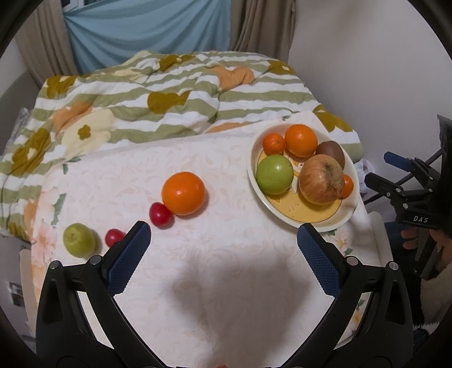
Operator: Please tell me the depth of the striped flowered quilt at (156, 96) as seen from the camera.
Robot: 60.0 centimeters
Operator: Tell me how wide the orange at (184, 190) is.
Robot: 5.5 centimeters
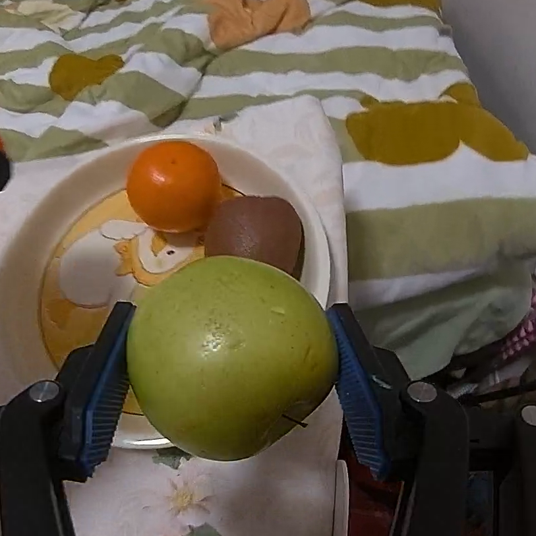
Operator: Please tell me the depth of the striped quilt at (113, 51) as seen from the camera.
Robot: 77.4 centimeters
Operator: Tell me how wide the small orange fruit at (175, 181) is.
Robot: 5.8 centimeters
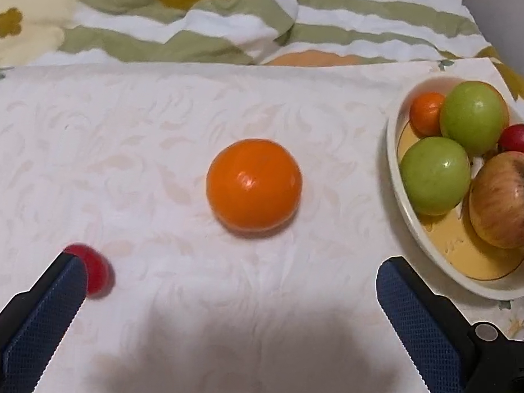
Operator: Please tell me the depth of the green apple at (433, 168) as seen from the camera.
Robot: 19.6 centimeters
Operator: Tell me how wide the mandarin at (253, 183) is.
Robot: 5.6 centimeters
